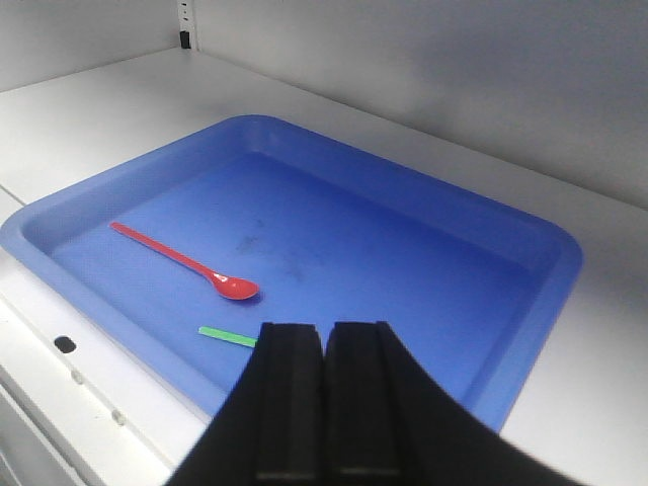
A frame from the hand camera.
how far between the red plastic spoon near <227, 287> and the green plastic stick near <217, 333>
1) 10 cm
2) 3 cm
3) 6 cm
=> 2
